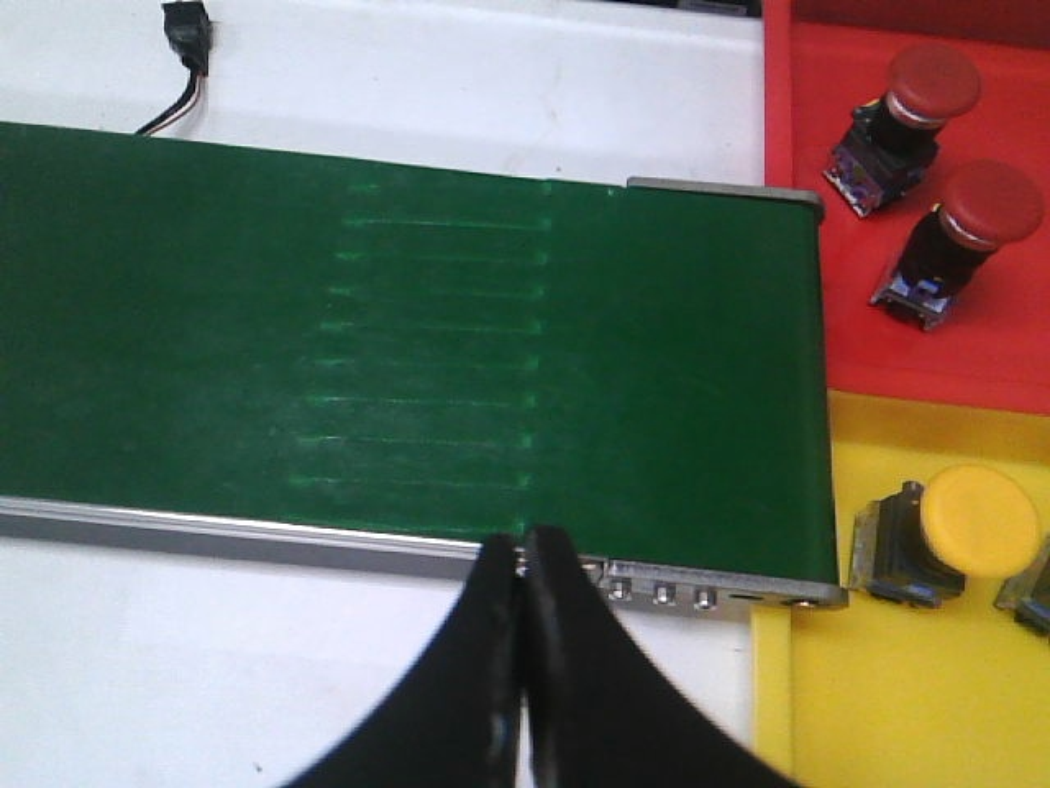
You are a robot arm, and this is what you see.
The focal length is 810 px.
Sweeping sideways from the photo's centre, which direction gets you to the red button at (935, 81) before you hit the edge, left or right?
right
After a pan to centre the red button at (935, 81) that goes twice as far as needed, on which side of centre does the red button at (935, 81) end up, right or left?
left
